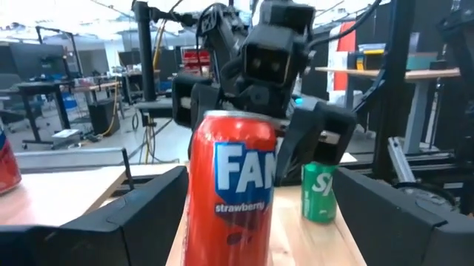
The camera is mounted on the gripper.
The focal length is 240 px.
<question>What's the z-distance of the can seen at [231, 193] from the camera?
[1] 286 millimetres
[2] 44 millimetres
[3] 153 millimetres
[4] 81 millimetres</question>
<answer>[3]</answer>
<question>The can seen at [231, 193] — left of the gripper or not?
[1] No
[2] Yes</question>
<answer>[2]</answer>
